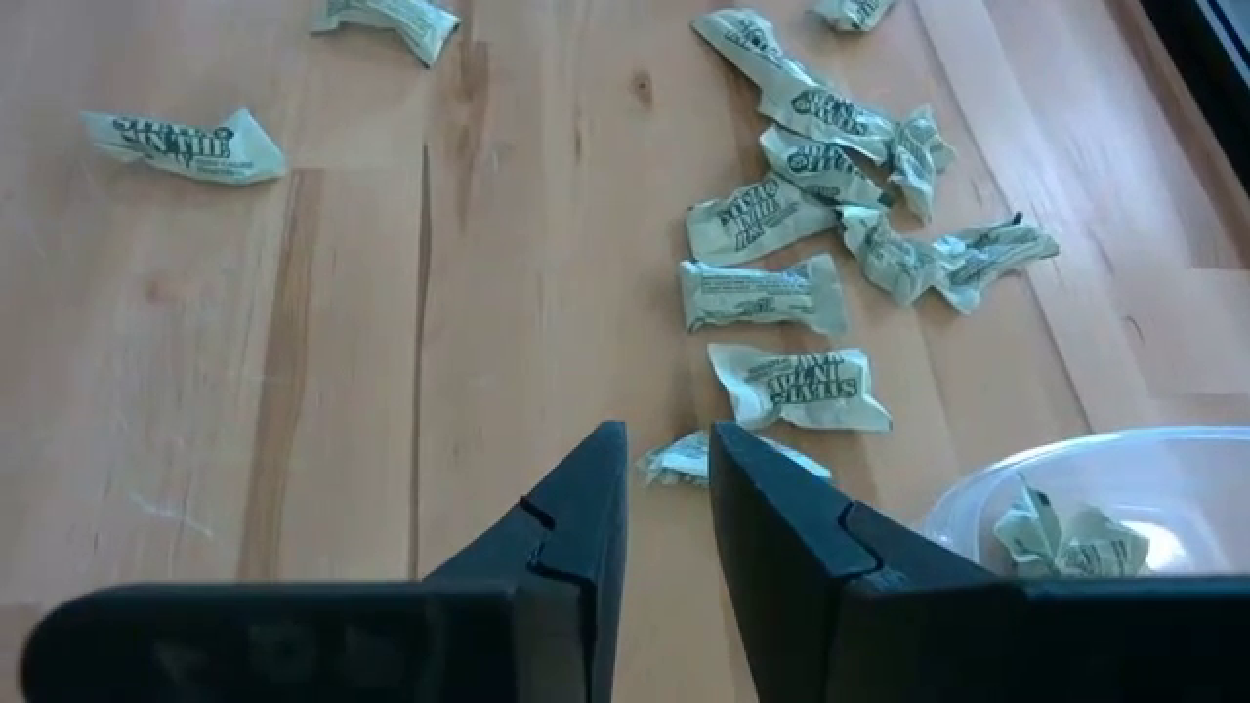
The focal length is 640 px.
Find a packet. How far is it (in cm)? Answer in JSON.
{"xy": [809, 389], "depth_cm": 20.4}
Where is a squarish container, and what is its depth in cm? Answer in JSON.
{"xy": [1165, 475], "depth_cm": 22.0}
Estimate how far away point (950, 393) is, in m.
0.220
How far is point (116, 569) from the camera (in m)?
0.162
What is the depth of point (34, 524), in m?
0.164
